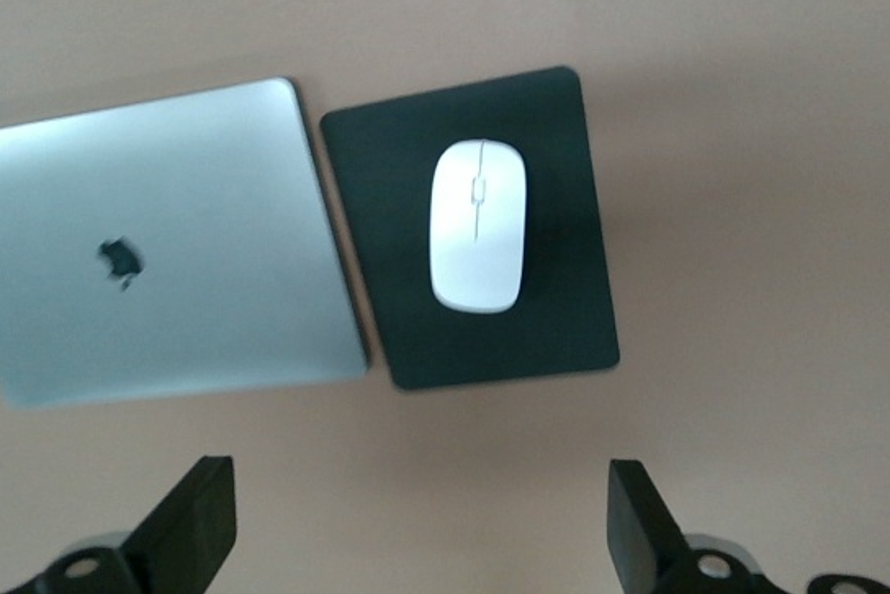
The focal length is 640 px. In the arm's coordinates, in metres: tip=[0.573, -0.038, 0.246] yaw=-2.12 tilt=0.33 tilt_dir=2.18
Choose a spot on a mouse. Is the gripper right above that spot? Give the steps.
Mouse: at (478, 207)
Where the gripper would land: (498, 187)
Gap right in the picture: about -0.012 m
Gap up in the picture: about -0.012 m
Picture right, in the arm's axes = (cos(yaw), sin(yaw)) = (cos(-2.12), sin(-2.12)) = (-0.522, -0.853)
Picture up, in the arm's axes = (-sin(yaw), cos(yaw)) = (0.853, -0.522)
Move = gap right * picture right + gap up * picture up = -0.012 * (-0.522, -0.853) + (-0.012) * (0.853, -0.522) = (-0.004, 0.017) m
Goal = tip + move = (0.573, -0.038) + (-0.004, 0.017) = (0.569, -0.021) m
Distance to move = sqrt((-0.004)^2 + 0.017^2) = 0.017 m
Lined up (within 0.02 m)? 0.017 < 0.02, so yes
